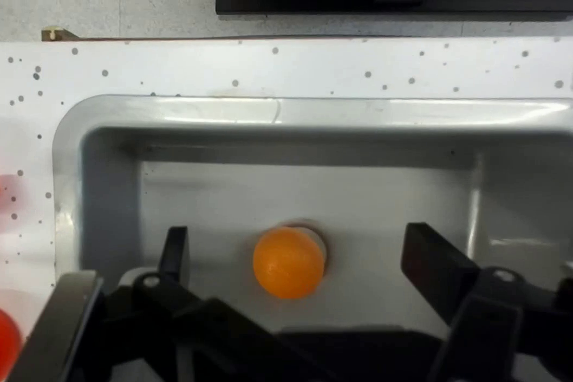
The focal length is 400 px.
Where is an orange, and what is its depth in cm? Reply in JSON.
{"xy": [288, 265], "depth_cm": 20.4}
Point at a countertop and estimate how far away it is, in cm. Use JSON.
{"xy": [187, 70], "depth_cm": 19.0}
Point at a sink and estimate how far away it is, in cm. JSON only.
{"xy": [220, 114], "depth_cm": 19.0}
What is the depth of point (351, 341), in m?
0.092
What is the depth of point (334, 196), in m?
0.250
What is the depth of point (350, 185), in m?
0.247
